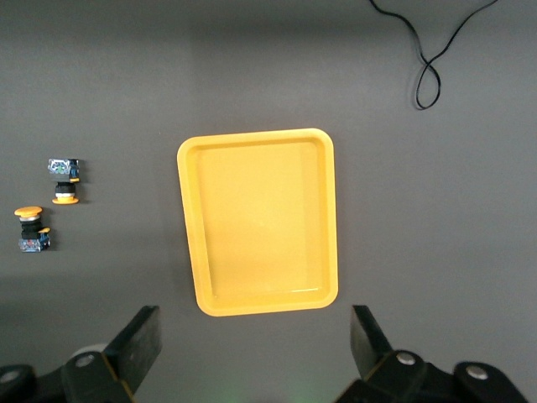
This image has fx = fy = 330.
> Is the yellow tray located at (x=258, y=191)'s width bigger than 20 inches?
No.
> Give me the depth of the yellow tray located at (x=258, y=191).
Approximately 23.4 inches.
